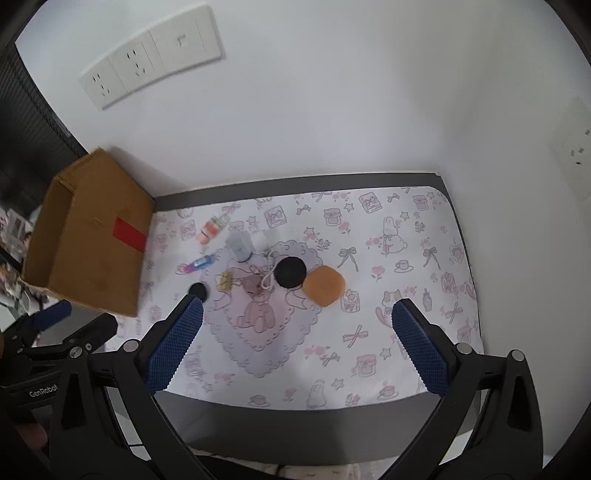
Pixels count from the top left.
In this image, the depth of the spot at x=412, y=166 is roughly 477 mm.
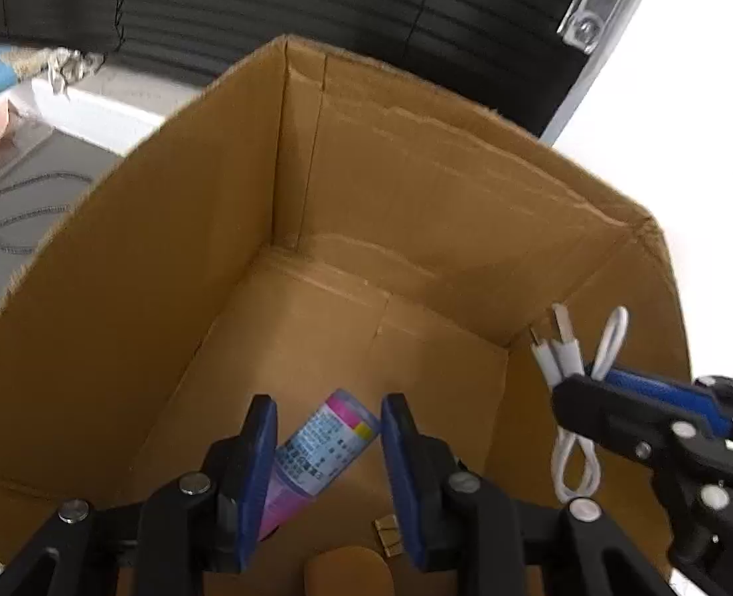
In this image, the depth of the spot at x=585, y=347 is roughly 255 mm.
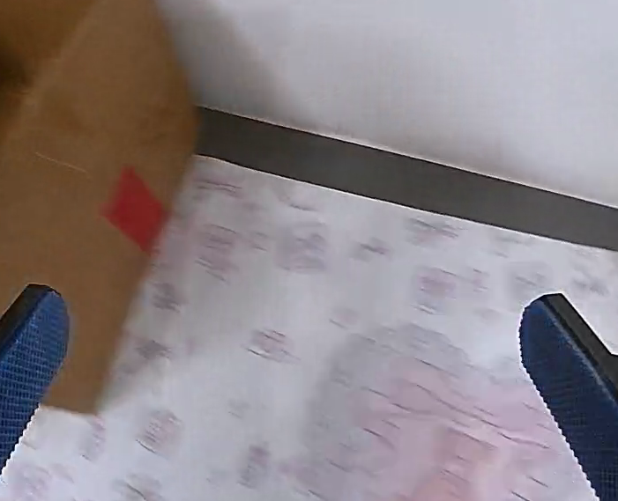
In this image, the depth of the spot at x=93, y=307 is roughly 404 mm.
